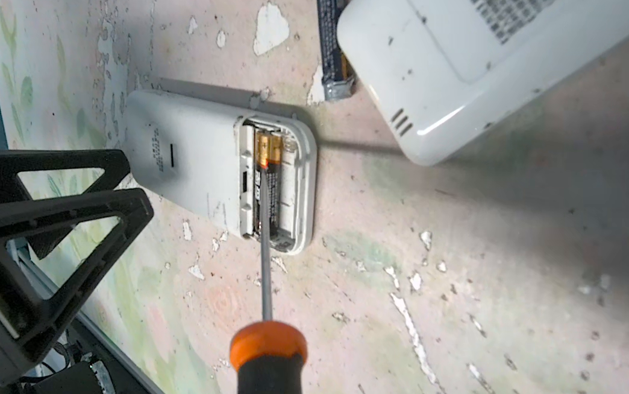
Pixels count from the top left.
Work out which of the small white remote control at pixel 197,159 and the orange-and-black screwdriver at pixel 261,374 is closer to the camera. The orange-and-black screwdriver.
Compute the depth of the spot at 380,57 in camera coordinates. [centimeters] Approx. 12.2 centimeters.
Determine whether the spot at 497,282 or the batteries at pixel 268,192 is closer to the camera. The spot at 497,282.
